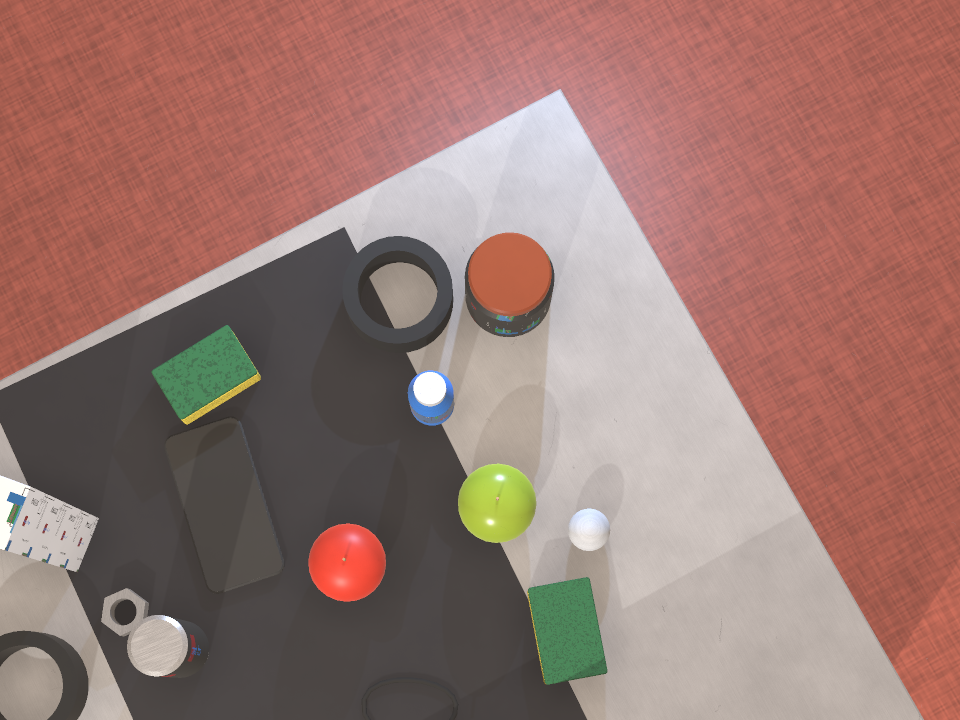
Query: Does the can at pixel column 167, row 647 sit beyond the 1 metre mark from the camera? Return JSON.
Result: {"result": true}
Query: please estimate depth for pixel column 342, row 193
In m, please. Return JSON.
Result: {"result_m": 2.59}
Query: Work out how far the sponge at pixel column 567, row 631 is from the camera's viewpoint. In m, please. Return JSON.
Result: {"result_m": 1.66}
